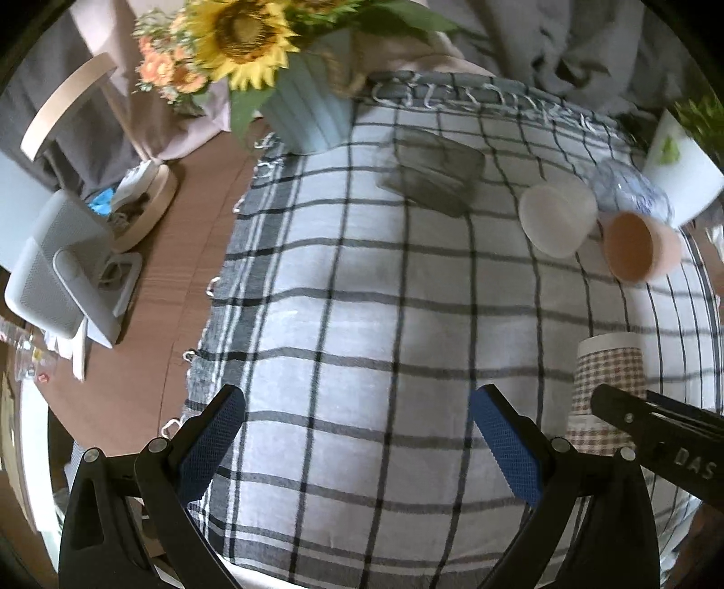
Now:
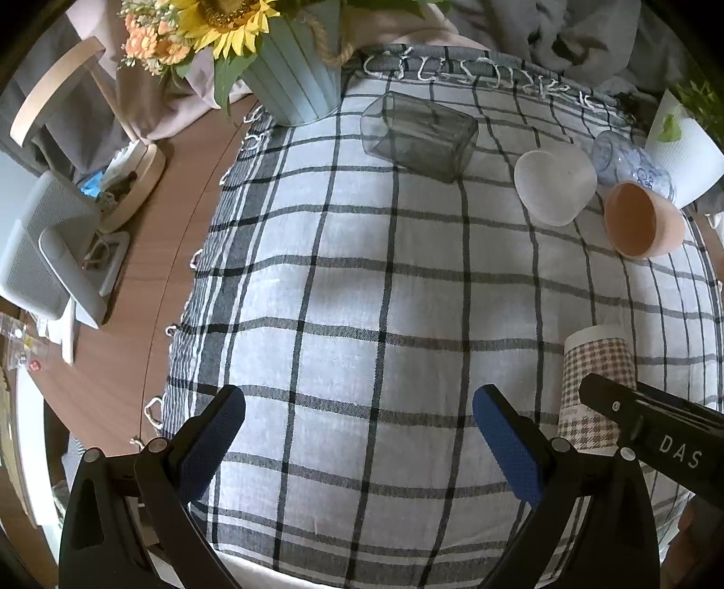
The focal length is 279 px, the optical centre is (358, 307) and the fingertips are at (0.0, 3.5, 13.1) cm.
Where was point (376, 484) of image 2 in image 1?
[389, 501]
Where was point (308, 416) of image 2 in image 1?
[326, 440]
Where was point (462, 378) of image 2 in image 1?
[469, 405]
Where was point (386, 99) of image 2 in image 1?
[396, 133]
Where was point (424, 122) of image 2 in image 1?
[434, 158]
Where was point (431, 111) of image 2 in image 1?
[440, 145]
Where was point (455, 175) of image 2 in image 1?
[463, 209]
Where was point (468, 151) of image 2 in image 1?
[475, 185]
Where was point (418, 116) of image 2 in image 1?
[427, 152]
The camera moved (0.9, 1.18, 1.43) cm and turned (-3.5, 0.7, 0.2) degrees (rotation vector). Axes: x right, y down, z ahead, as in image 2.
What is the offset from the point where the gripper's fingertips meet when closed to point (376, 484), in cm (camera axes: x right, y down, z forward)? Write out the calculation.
Match in image 1: (389, 501)
Lens distortion: too large to triangulate
Depth by eye ~ 16.1 cm
Right of the camera ~ 1.2 cm
Down from the camera ~ 12.0 cm
Offset = (right, down, depth) - fingertips = (1.2, 12.0, 16.1) - (0.0, 3.5, 13.1) = (1.2, 8.5, 3.0) cm
If I closed now, would that point be between the fingertips? no
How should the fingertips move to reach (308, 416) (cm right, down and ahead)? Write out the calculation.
Match in image 1: (326, 440)
Lens distortion: small
Corrected for the turn = (326, 440) rotated by (3.5, -0.7, -0.2) degrees = (324, 420)
Shift in x = 324 - 308 = 16 px
Pixels from centre = 324 - 358 = -34 px
Depth = (focal length * move right - pixels from centre * move ahead) / shift = (279 * 0.9 - (-34) * 1.43) / 16 = (251.1 - (-48.62)) / 16 = 299.72 / 16 = 18.7 cm
Right of the camera ~ -3.6 cm
Down from the camera ~ 7.9 cm
Offset = (right, down, depth) - fingertips = (-3.6, 7.9, 18.7) - (0.0, 3.5, 13.1) = (-3.6, 4.4, 5.6) cm
If I closed now, would that point be between the fingertips? no
